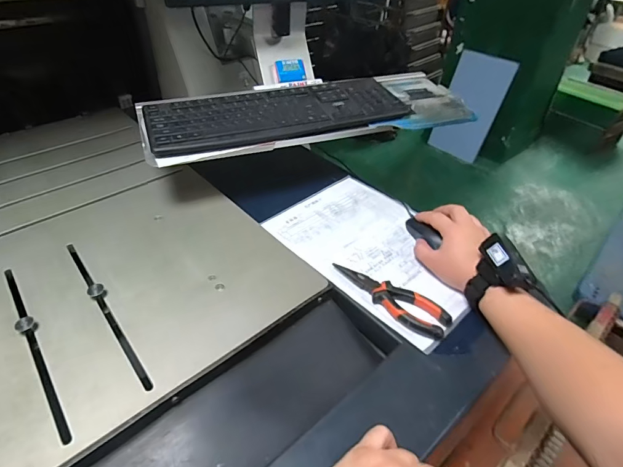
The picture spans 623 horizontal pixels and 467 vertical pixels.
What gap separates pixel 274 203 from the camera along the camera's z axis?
693 mm

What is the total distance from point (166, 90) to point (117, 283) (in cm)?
63.3

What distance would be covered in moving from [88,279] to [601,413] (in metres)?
0.553

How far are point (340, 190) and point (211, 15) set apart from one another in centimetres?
54.7

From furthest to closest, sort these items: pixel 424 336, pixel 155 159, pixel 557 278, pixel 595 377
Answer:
pixel 557 278 → pixel 155 159 → pixel 424 336 → pixel 595 377

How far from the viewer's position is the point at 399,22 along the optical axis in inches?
96.16

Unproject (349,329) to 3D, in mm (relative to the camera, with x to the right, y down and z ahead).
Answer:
(47, 120, 496)

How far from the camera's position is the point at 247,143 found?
0.586 metres

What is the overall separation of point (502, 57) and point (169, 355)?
8.203ft

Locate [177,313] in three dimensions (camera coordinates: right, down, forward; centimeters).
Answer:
(-16.1, 9.5, 45.9)

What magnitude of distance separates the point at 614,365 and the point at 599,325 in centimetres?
36.2

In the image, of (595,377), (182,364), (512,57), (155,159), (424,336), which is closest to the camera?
(595,377)

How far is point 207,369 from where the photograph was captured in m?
0.413

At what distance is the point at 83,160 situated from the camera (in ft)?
2.414

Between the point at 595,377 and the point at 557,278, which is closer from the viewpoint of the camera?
the point at 595,377

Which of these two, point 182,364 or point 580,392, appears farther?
point 182,364

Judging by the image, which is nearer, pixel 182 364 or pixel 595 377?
pixel 595 377

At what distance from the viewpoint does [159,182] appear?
659 millimetres

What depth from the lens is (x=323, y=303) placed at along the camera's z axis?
0.507 meters

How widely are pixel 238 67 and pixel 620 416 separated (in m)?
0.909

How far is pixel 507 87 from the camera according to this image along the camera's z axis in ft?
7.490

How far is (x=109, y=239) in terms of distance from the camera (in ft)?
1.791

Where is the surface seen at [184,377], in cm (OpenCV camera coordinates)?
(-13.3, 15.0, 40.2)
